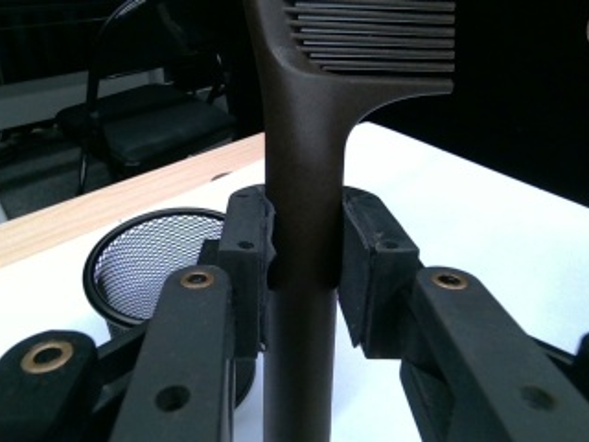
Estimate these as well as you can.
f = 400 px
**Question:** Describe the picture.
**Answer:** A black two-fingered gripper is in front of a white tabletop with a dark comb between its jaws, a black mesh cup behind it and a dark folding chair in the background.

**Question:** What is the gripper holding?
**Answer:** The gripper is holding a dark comb by its handle.

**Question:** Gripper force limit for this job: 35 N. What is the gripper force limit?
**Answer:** 35 N

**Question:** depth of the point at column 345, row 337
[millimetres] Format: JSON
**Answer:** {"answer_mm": 290}

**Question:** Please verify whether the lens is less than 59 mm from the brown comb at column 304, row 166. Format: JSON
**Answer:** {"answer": false}

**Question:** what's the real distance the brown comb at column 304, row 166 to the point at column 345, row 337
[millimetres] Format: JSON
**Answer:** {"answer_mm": 218}

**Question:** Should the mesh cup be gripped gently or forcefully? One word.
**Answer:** Gently

